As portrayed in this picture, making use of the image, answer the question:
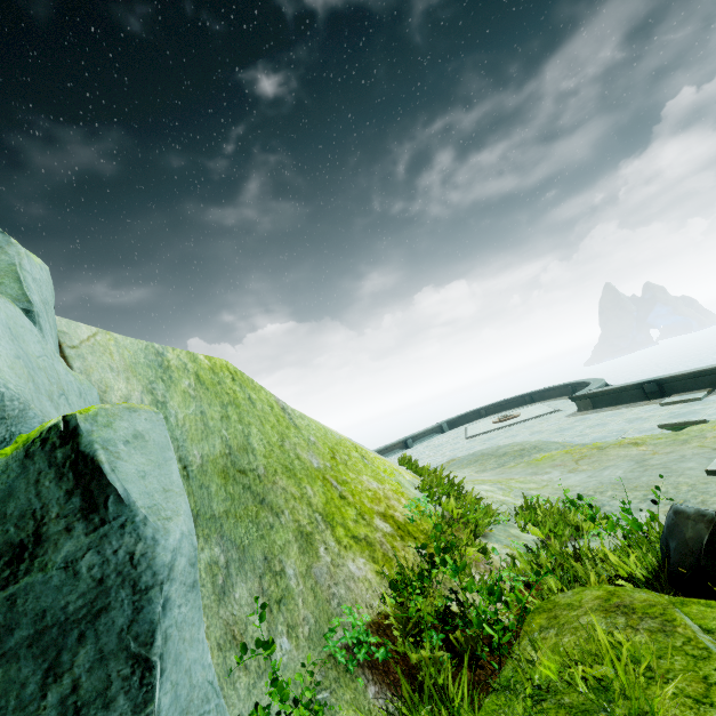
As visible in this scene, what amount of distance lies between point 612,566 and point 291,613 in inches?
122

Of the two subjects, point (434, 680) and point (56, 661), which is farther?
point (434, 680)

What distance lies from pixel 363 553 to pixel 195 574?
211 cm

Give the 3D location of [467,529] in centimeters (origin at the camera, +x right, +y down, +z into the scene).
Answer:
(155, 243, 517)

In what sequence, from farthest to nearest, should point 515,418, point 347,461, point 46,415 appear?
point 515,418
point 347,461
point 46,415

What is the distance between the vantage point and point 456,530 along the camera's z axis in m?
5.20

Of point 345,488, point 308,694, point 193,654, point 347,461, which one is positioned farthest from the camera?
point 347,461

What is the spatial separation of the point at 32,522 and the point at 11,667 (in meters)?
0.75

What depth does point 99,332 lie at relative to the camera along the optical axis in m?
5.01

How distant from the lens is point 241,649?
2.73 meters

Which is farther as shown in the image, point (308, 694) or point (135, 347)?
point (135, 347)

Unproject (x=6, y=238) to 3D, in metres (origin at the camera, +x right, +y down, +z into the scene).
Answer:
(-4.03, -1.37, 4.18)

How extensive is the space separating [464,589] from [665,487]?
532cm

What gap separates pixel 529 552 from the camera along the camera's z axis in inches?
190

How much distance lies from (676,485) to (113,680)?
325 inches

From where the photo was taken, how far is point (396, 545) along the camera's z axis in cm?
449

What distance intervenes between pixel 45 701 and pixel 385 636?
2.55 meters

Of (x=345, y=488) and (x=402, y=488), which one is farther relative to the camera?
(x=402, y=488)

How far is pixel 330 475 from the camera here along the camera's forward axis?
5085mm

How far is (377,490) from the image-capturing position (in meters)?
5.33

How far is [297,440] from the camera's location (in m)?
5.39

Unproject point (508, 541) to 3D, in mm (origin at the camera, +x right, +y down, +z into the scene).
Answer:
(2175, 2666, 5283)

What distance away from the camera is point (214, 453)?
4551mm
